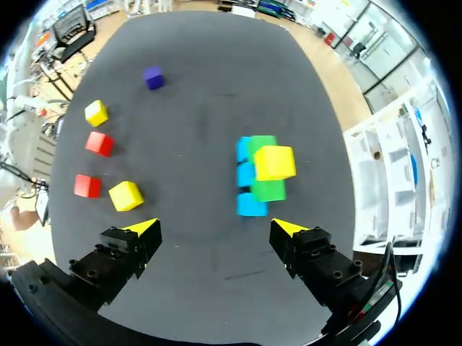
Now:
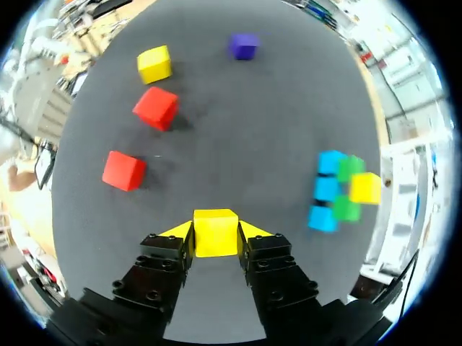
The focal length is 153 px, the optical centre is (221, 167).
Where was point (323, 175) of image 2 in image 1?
[241, 163]
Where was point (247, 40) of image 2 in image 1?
[155, 71]
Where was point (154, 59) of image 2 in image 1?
[94, 111]
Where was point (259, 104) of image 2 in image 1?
[169, 120]
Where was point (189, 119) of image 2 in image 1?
[121, 145]
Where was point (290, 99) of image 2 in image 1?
[199, 105]
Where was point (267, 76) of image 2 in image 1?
[178, 94]
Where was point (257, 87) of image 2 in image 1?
[168, 106]
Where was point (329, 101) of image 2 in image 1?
[249, 93]
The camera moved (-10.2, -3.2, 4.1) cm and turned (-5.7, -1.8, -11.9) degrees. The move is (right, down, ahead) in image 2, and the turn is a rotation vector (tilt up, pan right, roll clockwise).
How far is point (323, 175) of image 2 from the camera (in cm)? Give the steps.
In image 1: (241, 163)
Lens distortion: too large to triangulate
Depth by eye ≈ 17.8 cm
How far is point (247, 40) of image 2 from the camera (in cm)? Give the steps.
In image 1: (155, 71)
Lens distortion: too large to triangulate
Depth by eye ≈ 14.9 cm
